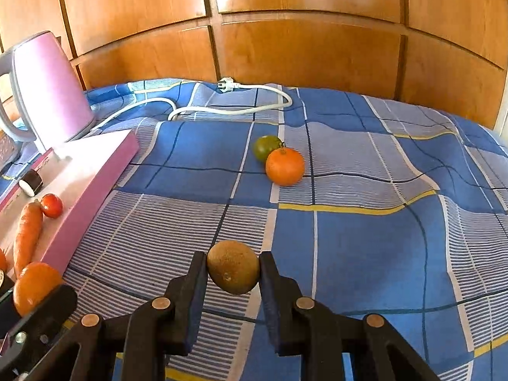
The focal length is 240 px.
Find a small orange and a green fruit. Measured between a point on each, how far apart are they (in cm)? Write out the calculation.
Small orange: pixel (285, 166), depth ≈ 21.6 cm
Green fruit: pixel (266, 144), depth ≈ 24.8 cm
Offset in the image plane ≈ 3.1 cm
Depth offset = 24.8 − 21.6 = 3.2 cm
Straight-line distance = √(offset in the image plane² + depth offset²) = √(3.1² + 3.2²) = 4.5 cm
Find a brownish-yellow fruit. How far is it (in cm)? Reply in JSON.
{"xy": [234, 269], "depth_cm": 10.7}
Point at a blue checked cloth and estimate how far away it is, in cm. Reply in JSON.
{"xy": [411, 218], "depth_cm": 17.4}
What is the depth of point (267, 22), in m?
0.36
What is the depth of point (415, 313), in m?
0.11
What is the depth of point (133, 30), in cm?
39.8
